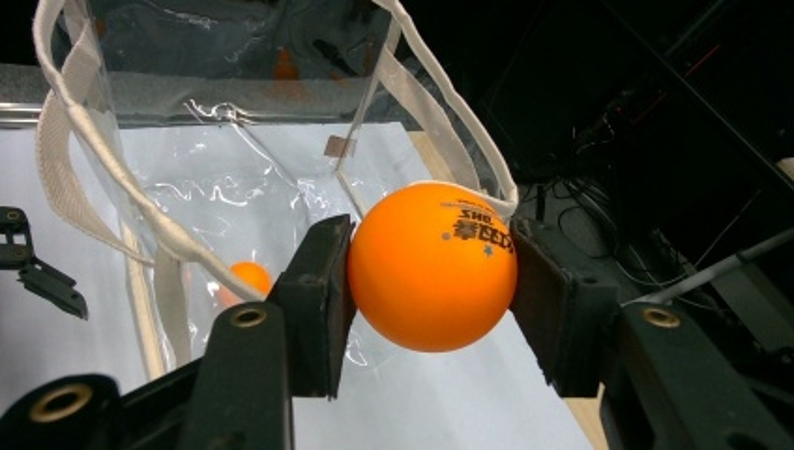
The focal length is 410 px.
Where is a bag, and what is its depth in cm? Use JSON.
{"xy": [255, 113], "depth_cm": 40.9}
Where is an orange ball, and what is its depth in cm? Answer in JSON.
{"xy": [431, 257], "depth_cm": 8.2}
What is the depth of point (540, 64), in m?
1.352
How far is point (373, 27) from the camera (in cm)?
33.7
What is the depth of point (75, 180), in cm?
20.5
